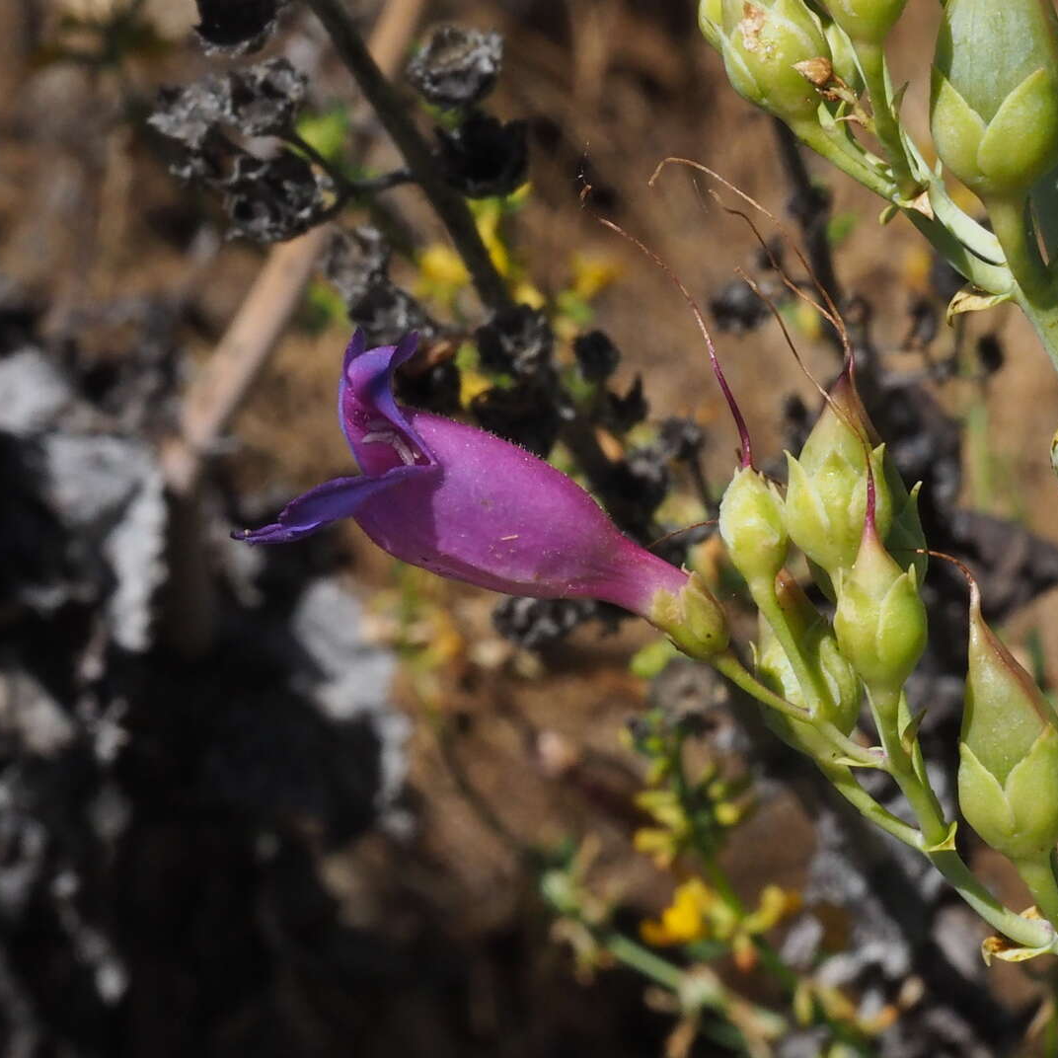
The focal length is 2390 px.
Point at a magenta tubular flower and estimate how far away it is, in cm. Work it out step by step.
Pixel: (486, 510)
Edge pixels: (343, 433), (723, 628)
Size in the image = sqrt((723 - 343)^2 + (628 - 433)^2) = 427 px
Physical size ≈ 2.9 cm
Depth = focal length * physical size / size in the image = 2390 * 2.9 / 427 = 16.2 cm
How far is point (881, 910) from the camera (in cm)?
21.7
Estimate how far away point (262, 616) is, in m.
0.28
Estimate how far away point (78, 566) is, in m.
0.25
